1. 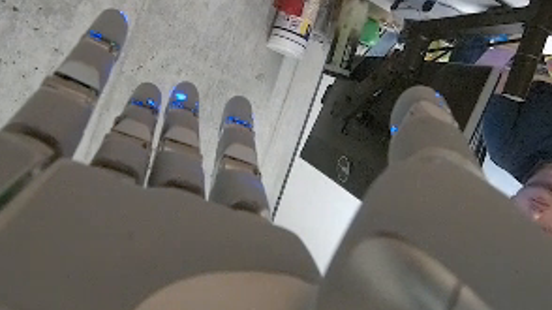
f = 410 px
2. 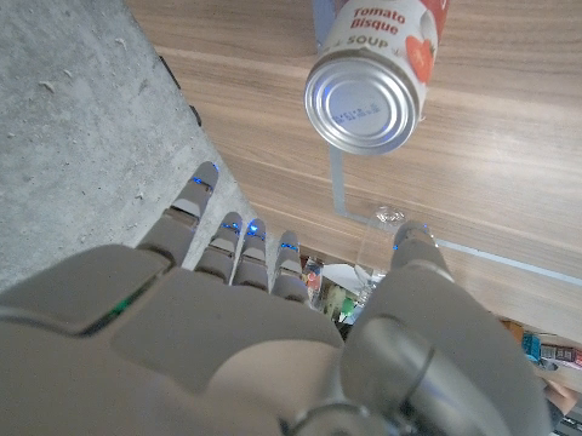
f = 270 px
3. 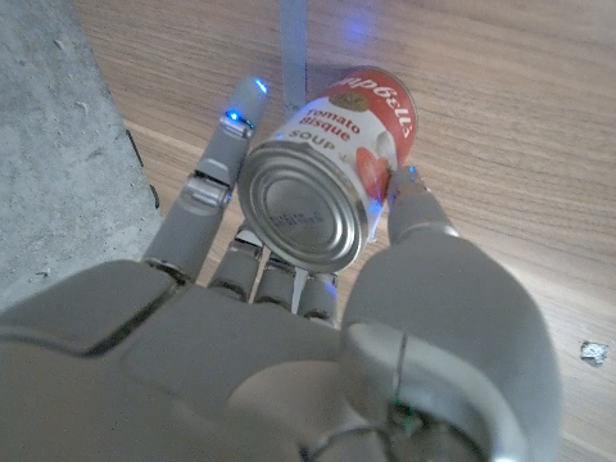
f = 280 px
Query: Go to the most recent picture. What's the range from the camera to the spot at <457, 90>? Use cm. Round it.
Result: 16 cm
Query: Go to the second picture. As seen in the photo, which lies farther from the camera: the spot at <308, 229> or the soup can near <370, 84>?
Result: The spot at <308, 229>
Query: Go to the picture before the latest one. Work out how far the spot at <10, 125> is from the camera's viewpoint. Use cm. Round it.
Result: 24 cm
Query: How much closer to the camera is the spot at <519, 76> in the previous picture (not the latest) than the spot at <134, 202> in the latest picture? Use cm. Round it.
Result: 18 cm
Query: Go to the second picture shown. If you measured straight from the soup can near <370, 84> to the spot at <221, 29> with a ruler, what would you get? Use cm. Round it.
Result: 21 cm
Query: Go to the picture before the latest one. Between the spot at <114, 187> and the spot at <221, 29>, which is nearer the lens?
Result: The spot at <221, 29>
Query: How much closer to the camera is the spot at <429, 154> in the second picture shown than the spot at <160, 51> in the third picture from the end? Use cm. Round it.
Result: 34 cm
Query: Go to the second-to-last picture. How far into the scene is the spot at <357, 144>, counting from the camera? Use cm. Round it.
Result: 17 cm
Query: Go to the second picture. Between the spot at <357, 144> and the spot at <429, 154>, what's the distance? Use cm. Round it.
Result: 16 cm
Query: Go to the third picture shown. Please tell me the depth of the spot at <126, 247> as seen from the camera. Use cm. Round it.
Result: 39 cm
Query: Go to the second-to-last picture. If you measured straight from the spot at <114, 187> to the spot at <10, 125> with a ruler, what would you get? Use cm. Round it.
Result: 10 cm
